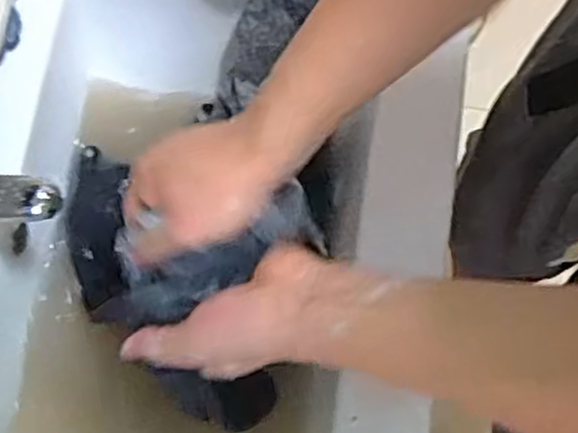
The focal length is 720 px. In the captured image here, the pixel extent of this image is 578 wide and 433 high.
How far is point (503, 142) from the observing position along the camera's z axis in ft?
2.314

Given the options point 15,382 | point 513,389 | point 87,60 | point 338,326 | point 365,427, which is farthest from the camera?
point 87,60

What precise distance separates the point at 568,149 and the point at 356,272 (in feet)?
0.820

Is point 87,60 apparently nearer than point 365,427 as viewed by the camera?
No

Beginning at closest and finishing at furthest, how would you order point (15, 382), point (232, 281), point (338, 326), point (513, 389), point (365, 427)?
point (513, 389), point (338, 326), point (232, 281), point (365, 427), point (15, 382)

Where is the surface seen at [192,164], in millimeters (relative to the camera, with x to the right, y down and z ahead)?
(-60, -32, 453)

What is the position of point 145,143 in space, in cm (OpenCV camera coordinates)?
(-13.8, -7.0, 69.3)

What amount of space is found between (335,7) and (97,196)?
0.340m

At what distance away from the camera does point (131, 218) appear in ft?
1.566

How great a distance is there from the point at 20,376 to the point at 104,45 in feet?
1.006

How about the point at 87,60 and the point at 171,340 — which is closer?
the point at 171,340

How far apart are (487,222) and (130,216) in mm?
432

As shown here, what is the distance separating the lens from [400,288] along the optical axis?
414 millimetres

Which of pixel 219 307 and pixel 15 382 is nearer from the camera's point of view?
pixel 219 307

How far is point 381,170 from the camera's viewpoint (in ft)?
2.013

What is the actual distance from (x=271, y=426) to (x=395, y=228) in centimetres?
20.0

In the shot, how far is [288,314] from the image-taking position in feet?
1.393

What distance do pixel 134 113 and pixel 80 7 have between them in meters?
0.107

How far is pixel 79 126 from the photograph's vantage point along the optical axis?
27.08 inches

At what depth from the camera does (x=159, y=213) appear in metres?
0.456

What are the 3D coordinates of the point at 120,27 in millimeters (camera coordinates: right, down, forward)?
(-153, -171, 657)

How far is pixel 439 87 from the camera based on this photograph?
0.594m

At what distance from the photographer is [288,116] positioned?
41.5cm
